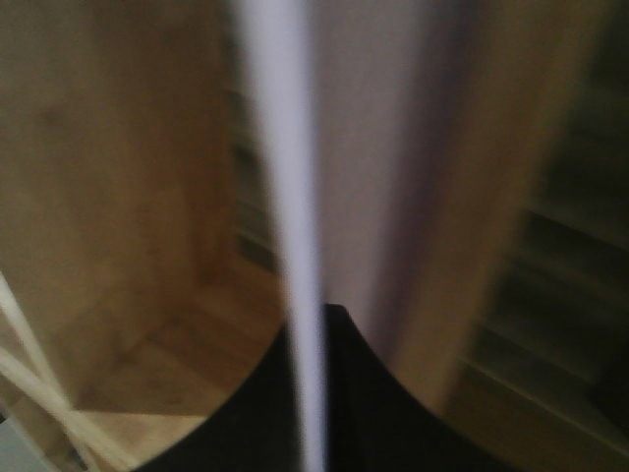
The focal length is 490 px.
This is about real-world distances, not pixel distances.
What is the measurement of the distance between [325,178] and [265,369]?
3.54 inches

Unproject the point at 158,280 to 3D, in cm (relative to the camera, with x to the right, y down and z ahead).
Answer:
(-17.4, 6.9, 54.7)

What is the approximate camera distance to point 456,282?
168 millimetres

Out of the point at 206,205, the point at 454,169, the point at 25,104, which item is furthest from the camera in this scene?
the point at 206,205

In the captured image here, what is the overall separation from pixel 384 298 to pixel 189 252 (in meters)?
0.42

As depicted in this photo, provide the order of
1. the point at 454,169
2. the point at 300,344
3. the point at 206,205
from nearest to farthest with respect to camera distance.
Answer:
the point at 300,344, the point at 454,169, the point at 206,205

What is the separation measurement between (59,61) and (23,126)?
0.05 m

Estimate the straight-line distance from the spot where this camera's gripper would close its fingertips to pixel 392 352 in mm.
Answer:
103

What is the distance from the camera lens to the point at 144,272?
20.53 inches

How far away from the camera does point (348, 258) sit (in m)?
0.18

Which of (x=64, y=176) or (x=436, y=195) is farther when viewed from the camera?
(x=64, y=176)

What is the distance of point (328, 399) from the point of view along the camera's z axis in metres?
0.09

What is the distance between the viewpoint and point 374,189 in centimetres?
18.3

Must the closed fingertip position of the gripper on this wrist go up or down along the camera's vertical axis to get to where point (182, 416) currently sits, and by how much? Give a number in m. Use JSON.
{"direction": "down", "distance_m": 0.176}

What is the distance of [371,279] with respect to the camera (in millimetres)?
187

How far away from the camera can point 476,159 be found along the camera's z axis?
0.494 ft

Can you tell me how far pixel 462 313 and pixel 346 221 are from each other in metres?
0.05

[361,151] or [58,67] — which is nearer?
[361,151]

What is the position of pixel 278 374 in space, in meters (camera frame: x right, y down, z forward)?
(-0.006, 0.027, 0.085)

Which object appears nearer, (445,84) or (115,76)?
(445,84)

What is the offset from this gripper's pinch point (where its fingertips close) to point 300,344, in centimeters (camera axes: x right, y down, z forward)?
(-0.3, -0.5, -2.4)

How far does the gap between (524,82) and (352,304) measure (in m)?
0.10

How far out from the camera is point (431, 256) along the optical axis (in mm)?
168

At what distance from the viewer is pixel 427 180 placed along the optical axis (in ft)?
0.54

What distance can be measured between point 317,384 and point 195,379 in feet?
1.57

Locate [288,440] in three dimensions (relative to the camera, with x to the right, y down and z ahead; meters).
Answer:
(-0.003, 0.029, 0.065)

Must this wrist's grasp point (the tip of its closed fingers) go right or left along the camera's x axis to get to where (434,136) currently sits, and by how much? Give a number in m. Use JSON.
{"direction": "right", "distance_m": 0.040}
